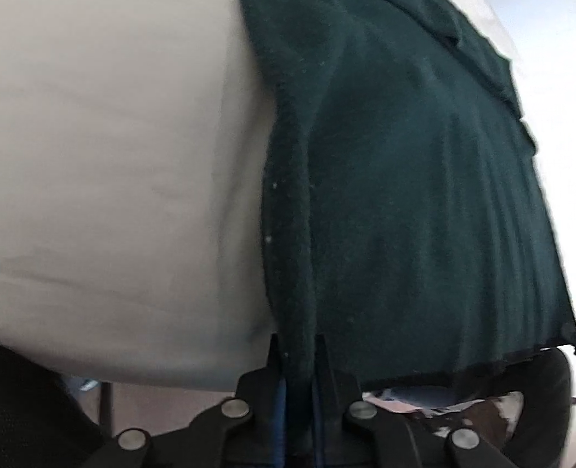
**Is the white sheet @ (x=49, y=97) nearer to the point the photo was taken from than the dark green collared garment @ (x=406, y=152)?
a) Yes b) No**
a)

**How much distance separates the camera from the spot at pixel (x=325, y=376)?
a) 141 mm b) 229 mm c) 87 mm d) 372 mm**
c)

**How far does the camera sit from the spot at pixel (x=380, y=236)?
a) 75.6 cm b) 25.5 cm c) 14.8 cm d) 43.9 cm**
c)

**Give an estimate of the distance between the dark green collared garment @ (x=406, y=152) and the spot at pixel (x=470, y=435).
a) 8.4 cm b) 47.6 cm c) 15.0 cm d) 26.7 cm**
c)

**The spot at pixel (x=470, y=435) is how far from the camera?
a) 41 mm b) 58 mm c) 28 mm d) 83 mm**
b)

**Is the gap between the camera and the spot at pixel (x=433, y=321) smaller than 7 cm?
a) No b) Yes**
a)

